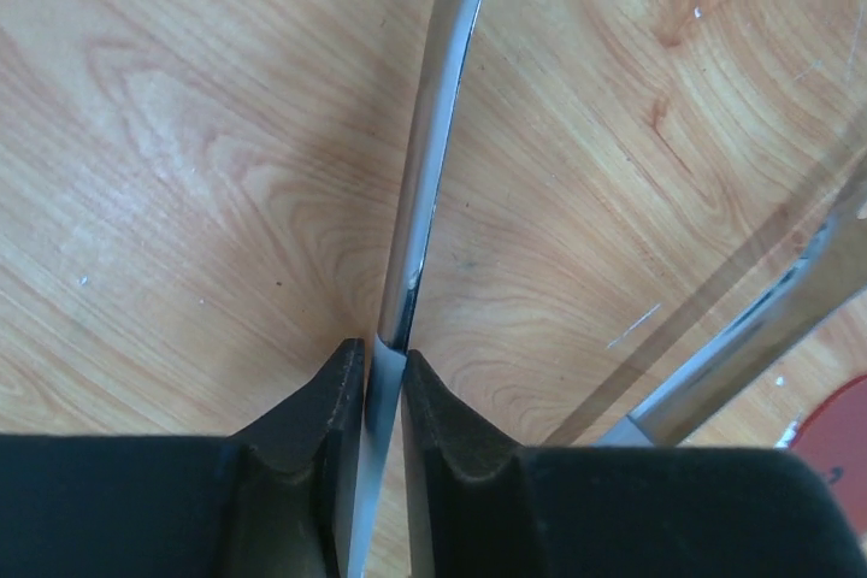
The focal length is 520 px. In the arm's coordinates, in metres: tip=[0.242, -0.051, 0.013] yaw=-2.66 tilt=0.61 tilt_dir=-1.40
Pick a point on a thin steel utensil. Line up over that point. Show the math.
Thin steel utensil: pixel (397, 304)
Spot straight below the gripper: (380, 358)
Error right in the image: about 0.005 m
Error up in the image: about 0.016 m
Image right, in the arm's axes = (cos(yaw), sin(yaw)) = (cos(-2.66), sin(-2.66)) = (-0.886, -0.463)
Image up, in the arm's axes = (-sin(yaw), cos(yaw)) = (0.463, -0.886)
Move = error right * image right + error up * image up = 0.005 * (-0.886, -0.463) + 0.016 * (0.463, -0.886) = (0.003, -0.016) m
Goal = tip + move = (0.242, -0.051) + (0.003, -0.016) = (0.245, -0.067) m
Length of the move = sqrt(0.003^2 + (-0.016)^2) = 0.016 m
Lined up before the move (within 0.02 m)? 0.016 < 0.02, so yes
